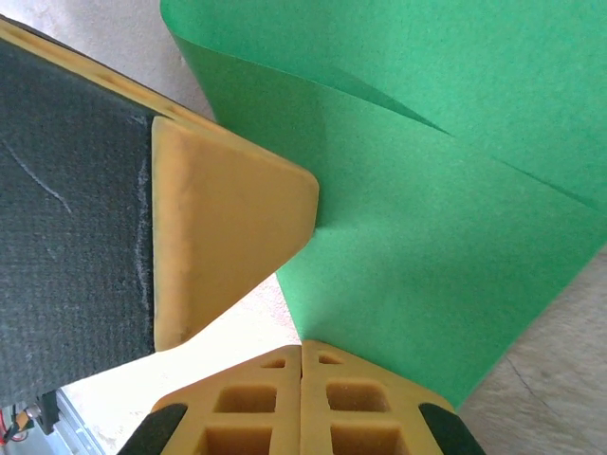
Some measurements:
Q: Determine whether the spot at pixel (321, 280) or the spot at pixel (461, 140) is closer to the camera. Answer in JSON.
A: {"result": "spot at pixel (461, 140)"}
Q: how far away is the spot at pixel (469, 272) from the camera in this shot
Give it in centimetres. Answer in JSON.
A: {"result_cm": 6.5}
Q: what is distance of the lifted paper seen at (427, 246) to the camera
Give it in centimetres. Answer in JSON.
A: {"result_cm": 6.9}
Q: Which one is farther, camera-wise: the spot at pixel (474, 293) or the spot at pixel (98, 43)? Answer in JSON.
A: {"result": "spot at pixel (98, 43)"}
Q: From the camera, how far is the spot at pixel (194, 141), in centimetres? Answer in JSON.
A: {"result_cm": 4.9}
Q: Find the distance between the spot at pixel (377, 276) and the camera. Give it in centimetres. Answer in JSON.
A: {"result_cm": 7.7}
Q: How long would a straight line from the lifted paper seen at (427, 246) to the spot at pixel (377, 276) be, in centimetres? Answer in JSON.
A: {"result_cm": 1.3}
